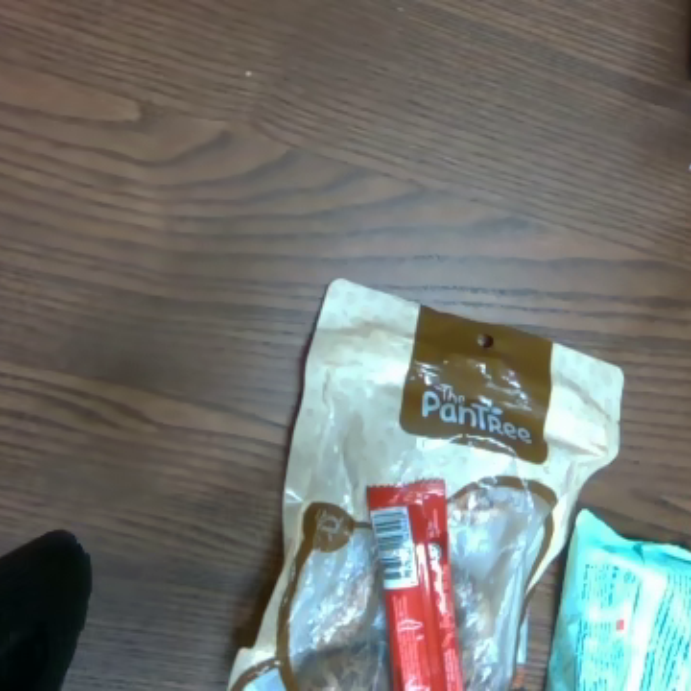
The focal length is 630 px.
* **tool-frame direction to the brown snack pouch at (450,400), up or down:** down
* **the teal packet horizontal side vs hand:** right
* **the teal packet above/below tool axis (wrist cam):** down 15.3 centimeters
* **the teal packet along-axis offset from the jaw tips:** 13.8 centimeters
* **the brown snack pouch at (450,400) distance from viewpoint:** 27.2 centimeters
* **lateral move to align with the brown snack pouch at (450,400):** right 1.7 centimeters
